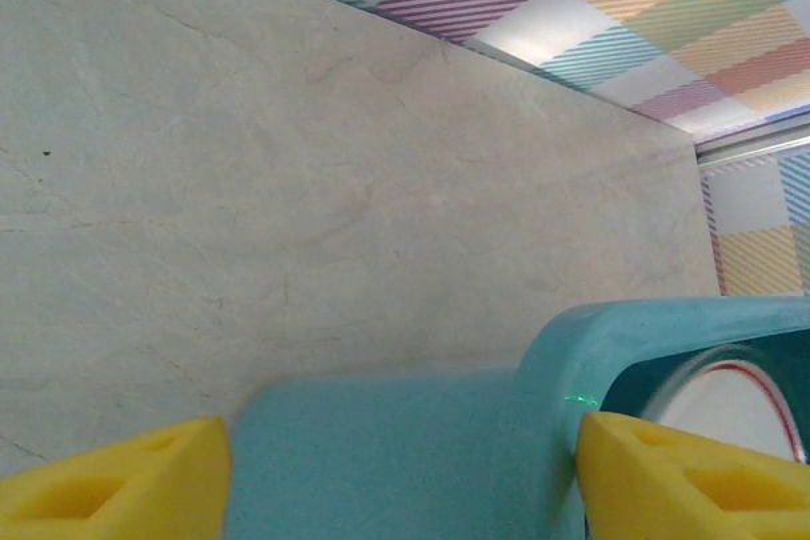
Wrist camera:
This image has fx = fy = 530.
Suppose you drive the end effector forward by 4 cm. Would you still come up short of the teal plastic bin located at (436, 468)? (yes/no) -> no
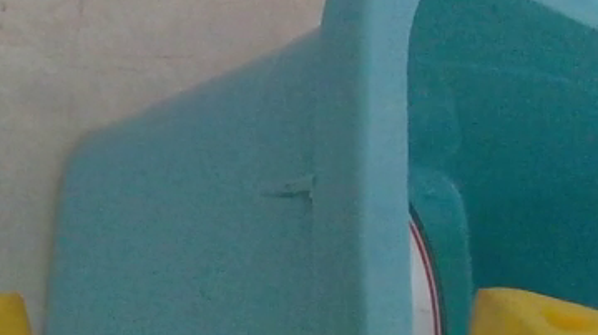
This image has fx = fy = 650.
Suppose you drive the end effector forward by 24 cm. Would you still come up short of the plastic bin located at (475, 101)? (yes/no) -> no
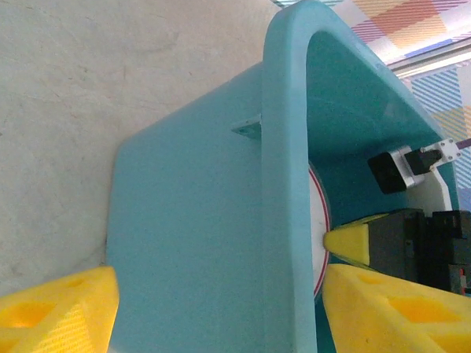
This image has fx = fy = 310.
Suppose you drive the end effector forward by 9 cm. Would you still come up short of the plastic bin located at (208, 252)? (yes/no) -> no
